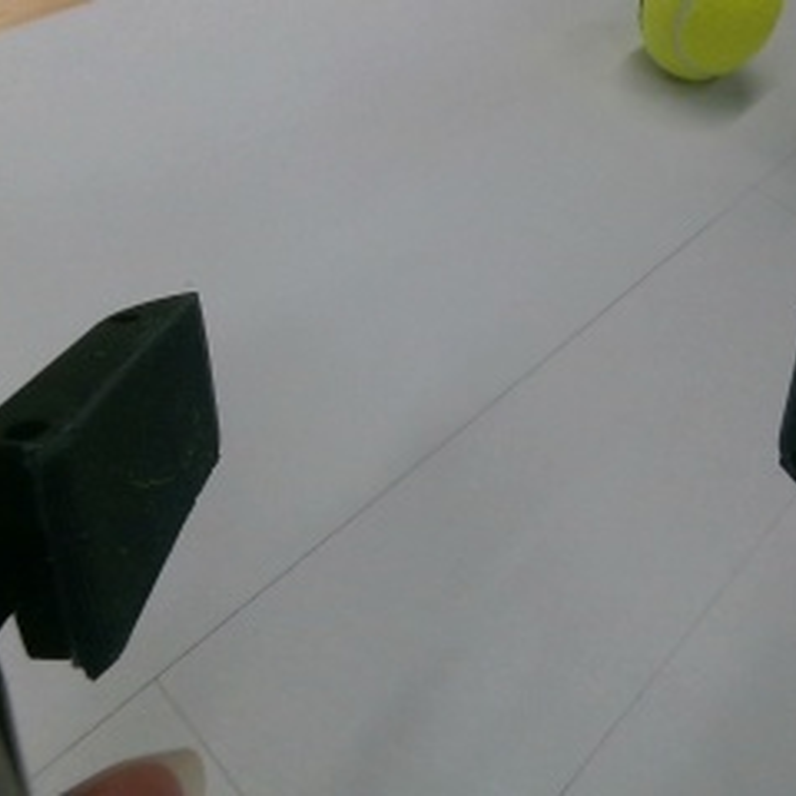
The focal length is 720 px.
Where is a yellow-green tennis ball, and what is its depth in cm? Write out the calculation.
Position in the image: (704, 34)
Opposite edges: (645, 39), (764, 39)
Span in the image = 764 − 645 = 119 px
Real span ≈ 5.5 cm
Distance = focal length × real span / span in the image = 720 × 5.5 / 119 = 33.3 cm
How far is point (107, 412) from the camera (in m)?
0.075
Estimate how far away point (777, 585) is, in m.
0.218
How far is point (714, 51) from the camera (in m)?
0.336
